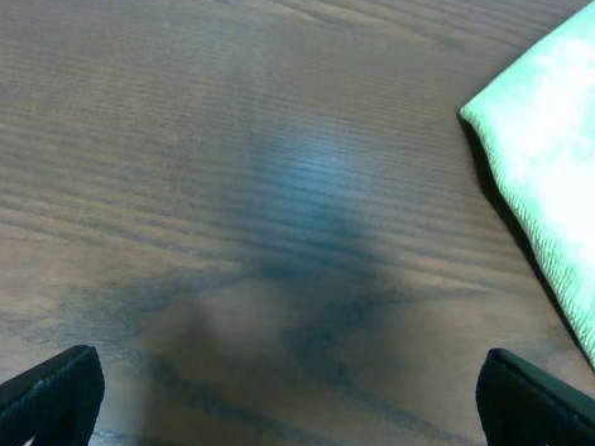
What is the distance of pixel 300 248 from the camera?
205 mm

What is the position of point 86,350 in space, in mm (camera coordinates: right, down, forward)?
(-47, 28, 89)

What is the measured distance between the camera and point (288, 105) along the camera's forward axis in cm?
24.3

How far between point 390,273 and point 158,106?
154 mm

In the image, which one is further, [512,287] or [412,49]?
[412,49]

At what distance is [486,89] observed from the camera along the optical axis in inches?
10.83

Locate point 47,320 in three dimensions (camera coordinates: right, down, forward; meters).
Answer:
(-0.106, 0.041, 0.169)

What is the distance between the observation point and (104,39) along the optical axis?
23.8 cm

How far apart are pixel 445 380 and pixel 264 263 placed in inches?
3.95

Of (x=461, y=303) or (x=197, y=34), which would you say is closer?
(x=461, y=303)

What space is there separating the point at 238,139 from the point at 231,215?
4.7 centimetres

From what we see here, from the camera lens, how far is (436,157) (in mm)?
248

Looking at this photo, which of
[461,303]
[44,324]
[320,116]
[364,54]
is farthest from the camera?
[364,54]

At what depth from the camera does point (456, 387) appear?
0.628 ft

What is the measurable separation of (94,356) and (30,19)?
9.23 inches

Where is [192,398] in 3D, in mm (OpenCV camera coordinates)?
(-43, 73, 168)

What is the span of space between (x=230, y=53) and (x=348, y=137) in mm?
90

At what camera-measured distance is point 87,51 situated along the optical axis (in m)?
0.23

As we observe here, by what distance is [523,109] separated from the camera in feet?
0.86

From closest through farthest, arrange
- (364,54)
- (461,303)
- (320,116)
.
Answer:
(461,303)
(320,116)
(364,54)

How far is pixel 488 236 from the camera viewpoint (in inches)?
9.08

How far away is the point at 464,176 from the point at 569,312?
0.298 ft

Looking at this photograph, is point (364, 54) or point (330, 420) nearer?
point (330, 420)
